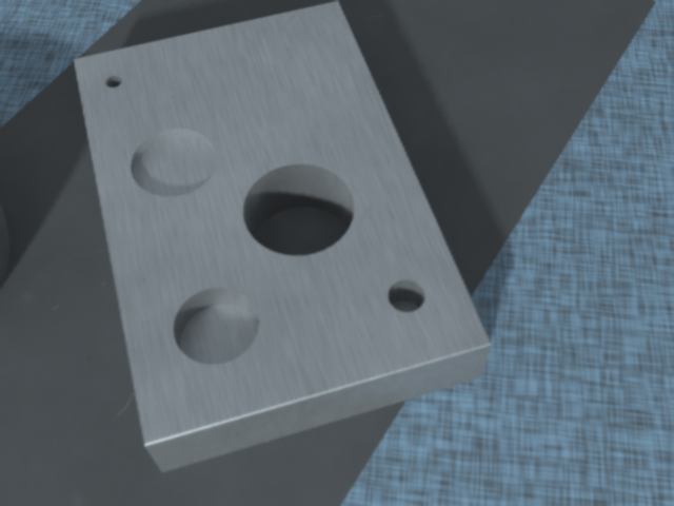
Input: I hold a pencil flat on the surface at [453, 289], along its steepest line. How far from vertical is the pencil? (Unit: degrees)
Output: Approx. 90°
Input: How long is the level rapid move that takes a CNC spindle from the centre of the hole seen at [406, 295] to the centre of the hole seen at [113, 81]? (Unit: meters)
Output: Approx. 0.153 m
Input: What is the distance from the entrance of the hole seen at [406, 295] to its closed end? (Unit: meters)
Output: Approx. 0.015 m
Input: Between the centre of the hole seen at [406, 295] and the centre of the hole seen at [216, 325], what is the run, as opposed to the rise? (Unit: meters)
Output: Approx. 0.065 m
